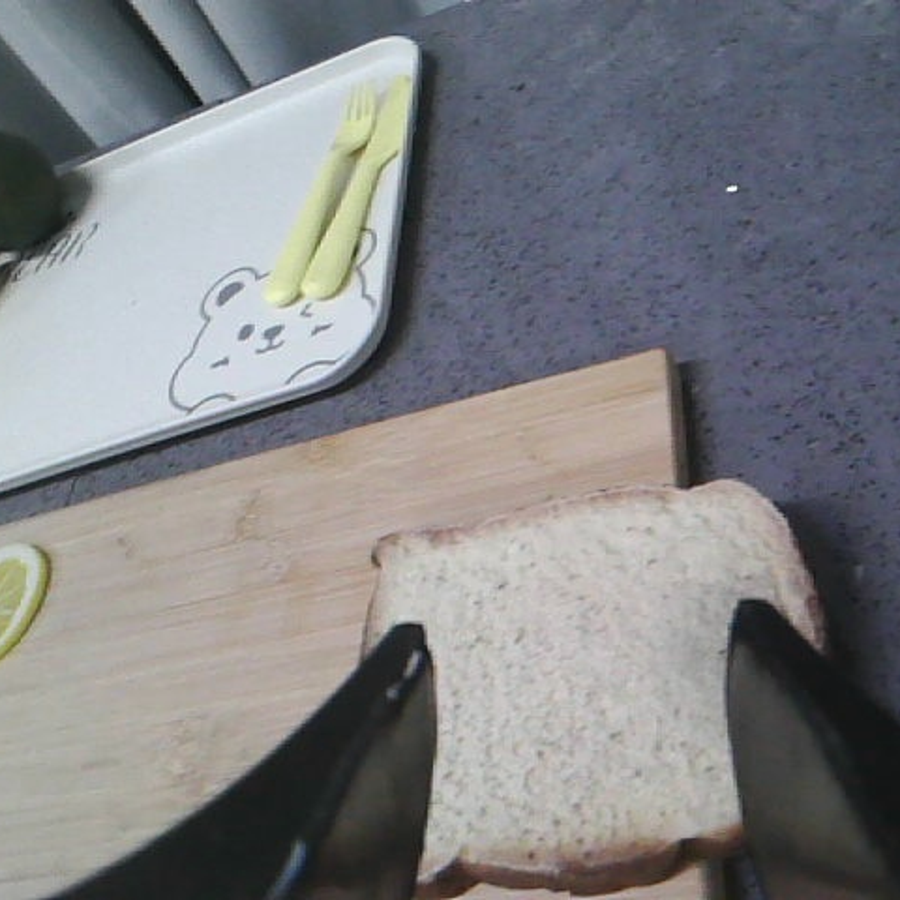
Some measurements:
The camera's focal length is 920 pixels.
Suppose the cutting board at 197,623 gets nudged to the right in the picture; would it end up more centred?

Yes

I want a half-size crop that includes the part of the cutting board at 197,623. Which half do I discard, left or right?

Right

